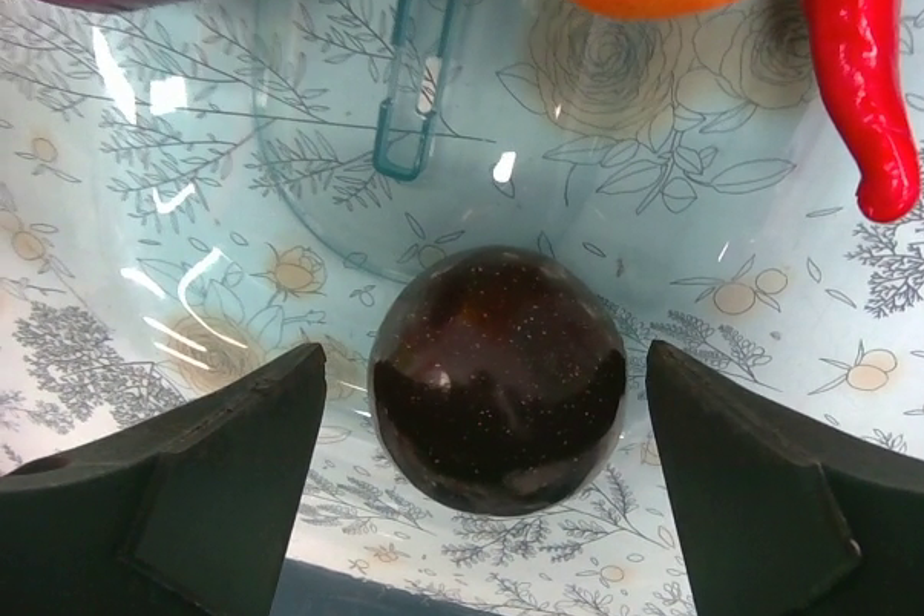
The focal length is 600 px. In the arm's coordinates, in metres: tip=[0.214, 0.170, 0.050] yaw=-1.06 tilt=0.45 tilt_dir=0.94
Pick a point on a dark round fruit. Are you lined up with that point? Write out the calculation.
Dark round fruit: at (498, 371)
Going straight down, the gripper lands at: (485, 356)
Gap right in the image ≈ 0.008 m
Gap up in the image ≈ 0.009 m (measured in the arm's xy plane; from this camera angle, the point appears below the landing spot)
Image right, in the arm's axes = (cos(yaw), sin(yaw)) = (cos(-1.06), sin(-1.06)) = (0.489, -0.872)
Image up, in the arm's axes = (-sin(yaw), cos(yaw)) = (0.872, 0.489)
Move = gap right * image right + gap up * image up = 0.008 * (0.489, -0.872) + 0.009 * (0.872, 0.489) = (0.012, -0.003) m
New position = tip + move = (0.214, 0.170) + (0.012, -0.003) = (0.226, 0.167) m
Distance to move = sqrt(0.012^2 + (-0.003)^2) = 0.012 m
Lined up (within 0.02 m)? 0.012 < 0.02, so yes
